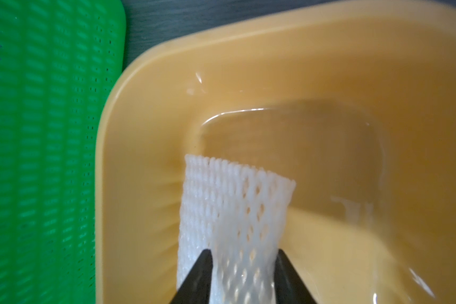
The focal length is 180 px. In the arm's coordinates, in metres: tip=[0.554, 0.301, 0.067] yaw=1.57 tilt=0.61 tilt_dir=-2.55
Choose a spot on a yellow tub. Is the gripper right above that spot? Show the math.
Yellow tub: pixel (276, 44)
Spot straight below the gripper: (246, 257)
Error right in the image ~ 0.021 m
Error up in the image ~ 0.089 m
Image right, in the arm's axes = (cos(yaw), sin(yaw)) = (cos(1.57), sin(1.57)) = (0.001, 1.000)
Image up, in the arm's axes = (-sin(yaw), cos(yaw)) = (-1.000, 0.001)
Move = error right * image right + error up * image up = 0.021 * (0.001, 1.000) + 0.089 * (-1.000, 0.001) = (-0.089, 0.021) m
New position = tip + move = (0.554, 0.301) + (-0.089, 0.021) = (0.465, 0.322) m
Distance to move = sqrt((-0.089)**2 + 0.021**2) = 0.091 m
Lined up (within 0.02 m)? 0.091 >= 0.02, so no
